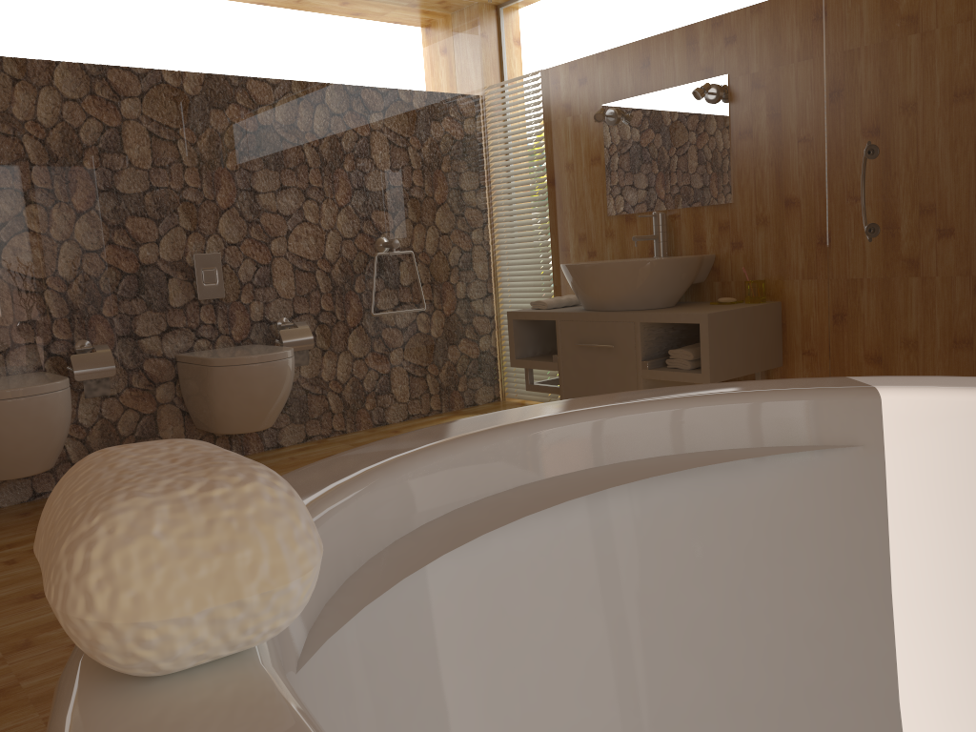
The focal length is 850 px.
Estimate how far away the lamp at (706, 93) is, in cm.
350.4
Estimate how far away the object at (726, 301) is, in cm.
352.6
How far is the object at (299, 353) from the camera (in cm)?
390.3
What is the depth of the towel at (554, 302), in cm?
402.6
